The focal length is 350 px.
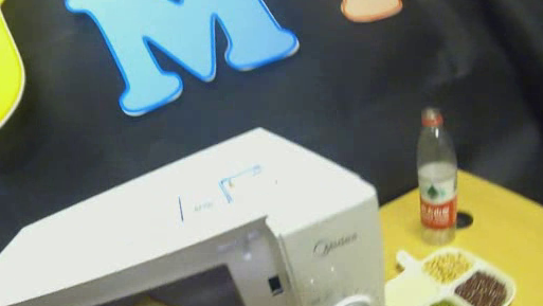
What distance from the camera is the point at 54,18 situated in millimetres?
445

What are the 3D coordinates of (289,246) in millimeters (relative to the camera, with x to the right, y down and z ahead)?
(14, 68, 216)

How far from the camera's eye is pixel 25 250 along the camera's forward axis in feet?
0.985

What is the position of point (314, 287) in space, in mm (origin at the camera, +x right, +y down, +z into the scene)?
(37, 108, 231)

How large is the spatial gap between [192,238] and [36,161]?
1.268 ft

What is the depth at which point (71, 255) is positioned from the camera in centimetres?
24.9

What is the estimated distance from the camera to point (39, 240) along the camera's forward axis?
1.049ft

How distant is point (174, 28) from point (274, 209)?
1.377 ft

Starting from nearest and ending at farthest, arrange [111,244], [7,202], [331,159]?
[111,244], [7,202], [331,159]

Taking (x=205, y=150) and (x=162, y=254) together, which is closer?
(x=162, y=254)

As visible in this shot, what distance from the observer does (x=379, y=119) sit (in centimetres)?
64.0

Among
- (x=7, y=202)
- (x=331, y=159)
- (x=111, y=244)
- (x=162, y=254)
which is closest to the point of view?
(x=162, y=254)

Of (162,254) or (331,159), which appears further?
(331,159)

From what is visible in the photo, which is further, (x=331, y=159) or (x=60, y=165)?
(x=331, y=159)

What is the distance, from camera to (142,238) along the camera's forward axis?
0.249 metres

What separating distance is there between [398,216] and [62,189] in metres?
0.597

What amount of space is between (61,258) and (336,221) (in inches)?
9.38

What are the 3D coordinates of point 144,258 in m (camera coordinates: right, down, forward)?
(-0.086, 0.083, 0.211)

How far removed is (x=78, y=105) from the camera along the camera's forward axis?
0.467 metres

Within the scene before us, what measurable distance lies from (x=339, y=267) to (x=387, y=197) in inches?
18.29

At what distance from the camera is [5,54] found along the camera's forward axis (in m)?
0.413

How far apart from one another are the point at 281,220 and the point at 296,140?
1.220 feet

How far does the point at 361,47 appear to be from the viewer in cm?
62.8
